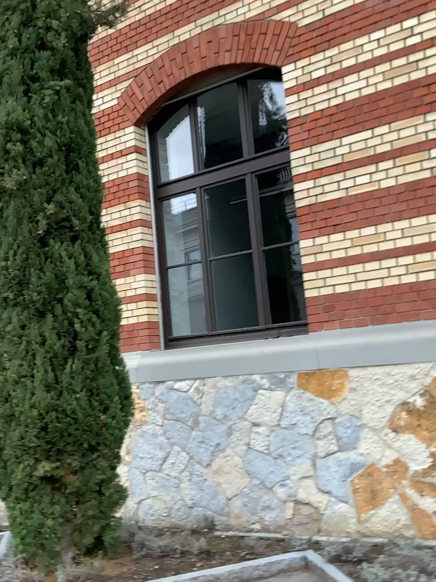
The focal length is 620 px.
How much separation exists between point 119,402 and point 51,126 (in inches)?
85.3

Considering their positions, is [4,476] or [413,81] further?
[413,81]

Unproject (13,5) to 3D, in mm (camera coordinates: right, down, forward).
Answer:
(-1568, -2188, 4700)

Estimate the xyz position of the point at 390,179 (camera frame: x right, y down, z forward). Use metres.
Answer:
(1.35, -0.87, 4.93)

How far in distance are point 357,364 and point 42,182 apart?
8.87 feet

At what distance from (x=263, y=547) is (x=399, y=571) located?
133 cm

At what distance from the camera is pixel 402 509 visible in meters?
4.52

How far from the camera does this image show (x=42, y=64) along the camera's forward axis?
4678 millimetres

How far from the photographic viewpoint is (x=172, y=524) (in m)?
4.95

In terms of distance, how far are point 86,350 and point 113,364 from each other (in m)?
0.28

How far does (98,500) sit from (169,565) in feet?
2.28

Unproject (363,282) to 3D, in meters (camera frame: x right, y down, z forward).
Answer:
(1.16, -0.07, 5.03)

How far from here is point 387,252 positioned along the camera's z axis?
16.2ft

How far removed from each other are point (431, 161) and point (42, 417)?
3.43 metres

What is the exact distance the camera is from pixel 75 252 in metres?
4.56

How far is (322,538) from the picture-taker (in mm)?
4547

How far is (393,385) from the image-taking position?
4.73m

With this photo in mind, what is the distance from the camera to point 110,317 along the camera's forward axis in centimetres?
469

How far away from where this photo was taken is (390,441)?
4.70m
